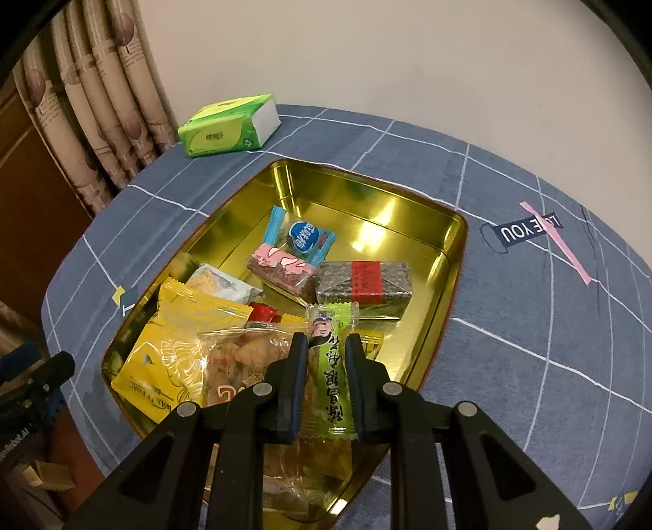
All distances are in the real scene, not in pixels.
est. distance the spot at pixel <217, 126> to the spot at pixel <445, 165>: 30.9 cm.
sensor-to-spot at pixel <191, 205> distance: 26.0 cm.
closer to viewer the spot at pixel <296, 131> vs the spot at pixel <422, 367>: The spot at pixel <422, 367>.
